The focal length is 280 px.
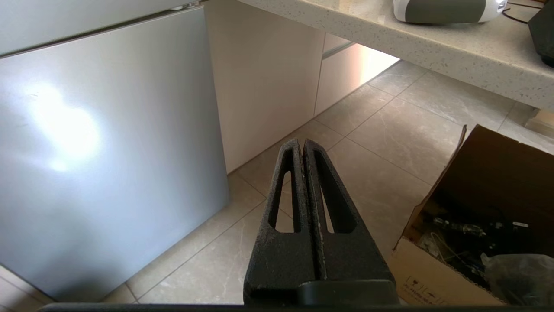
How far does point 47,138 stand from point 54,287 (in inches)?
18.16

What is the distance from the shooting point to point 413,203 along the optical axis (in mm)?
1190

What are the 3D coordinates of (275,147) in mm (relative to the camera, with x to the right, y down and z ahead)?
(-10, -49, 1365)

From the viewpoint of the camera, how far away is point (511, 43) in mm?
386

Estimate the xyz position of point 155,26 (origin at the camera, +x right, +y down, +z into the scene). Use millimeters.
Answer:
(-261, -278, 589)

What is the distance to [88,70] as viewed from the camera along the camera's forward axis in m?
0.539

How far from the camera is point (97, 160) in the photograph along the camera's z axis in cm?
64.2

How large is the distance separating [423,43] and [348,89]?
121.6 cm

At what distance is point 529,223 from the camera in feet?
3.286

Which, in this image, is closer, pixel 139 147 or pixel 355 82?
pixel 139 147

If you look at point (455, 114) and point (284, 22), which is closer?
point (284, 22)

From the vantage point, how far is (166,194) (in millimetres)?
859

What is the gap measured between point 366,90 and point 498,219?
3.436ft

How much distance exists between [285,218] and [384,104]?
1.015m

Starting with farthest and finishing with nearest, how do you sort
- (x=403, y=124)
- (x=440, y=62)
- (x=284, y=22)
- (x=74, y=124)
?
(x=403, y=124)
(x=284, y=22)
(x=74, y=124)
(x=440, y=62)

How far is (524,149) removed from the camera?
0.895 m

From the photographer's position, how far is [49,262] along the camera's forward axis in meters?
0.692

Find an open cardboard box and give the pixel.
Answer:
(484,225)
